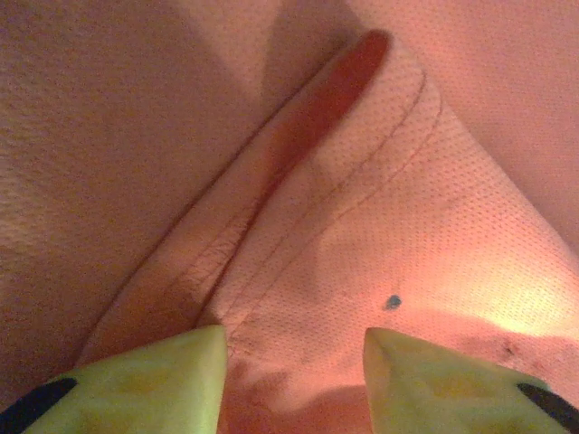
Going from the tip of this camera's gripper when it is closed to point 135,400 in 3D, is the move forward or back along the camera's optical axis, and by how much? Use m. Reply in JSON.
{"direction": "back", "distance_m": 0.034}

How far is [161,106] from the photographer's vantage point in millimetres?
69

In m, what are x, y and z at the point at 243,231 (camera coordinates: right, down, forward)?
(-0.011, 0.004, 0.087)

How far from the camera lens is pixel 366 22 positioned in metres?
0.079

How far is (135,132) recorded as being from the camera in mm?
70

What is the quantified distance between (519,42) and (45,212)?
12.6 centimetres

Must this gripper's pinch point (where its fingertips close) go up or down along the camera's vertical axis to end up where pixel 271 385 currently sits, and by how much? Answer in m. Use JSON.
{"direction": "down", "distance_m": 0.018}

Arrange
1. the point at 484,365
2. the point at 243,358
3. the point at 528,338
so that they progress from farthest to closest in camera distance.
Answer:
the point at 528,338, the point at 243,358, the point at 484,365

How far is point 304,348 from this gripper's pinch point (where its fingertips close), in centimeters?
1.1

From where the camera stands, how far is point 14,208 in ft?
0.221

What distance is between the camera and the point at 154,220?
0.259 feet

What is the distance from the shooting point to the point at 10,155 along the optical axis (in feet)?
0.208

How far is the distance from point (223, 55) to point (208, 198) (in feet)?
0.100

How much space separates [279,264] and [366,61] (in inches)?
2.04

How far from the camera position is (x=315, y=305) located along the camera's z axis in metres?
0.098

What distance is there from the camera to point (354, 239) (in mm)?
93

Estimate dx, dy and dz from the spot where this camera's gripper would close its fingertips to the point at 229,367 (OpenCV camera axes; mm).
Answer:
(-18, 8, 6)

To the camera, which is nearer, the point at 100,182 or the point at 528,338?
the point at 100,182

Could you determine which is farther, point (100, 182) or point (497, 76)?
point (497, 76)

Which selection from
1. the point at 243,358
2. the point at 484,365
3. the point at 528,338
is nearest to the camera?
the point at 484,365

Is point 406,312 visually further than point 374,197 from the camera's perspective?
Yes

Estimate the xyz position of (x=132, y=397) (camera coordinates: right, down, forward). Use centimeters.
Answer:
(-2.7, 3.1, 6.0)

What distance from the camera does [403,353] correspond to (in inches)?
2.90

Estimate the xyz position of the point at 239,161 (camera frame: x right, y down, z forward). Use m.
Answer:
(-0.011, -0.012, 0.080)

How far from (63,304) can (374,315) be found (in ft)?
0.272

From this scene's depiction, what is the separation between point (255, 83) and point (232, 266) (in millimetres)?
43

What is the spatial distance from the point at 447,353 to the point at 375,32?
0.231ft
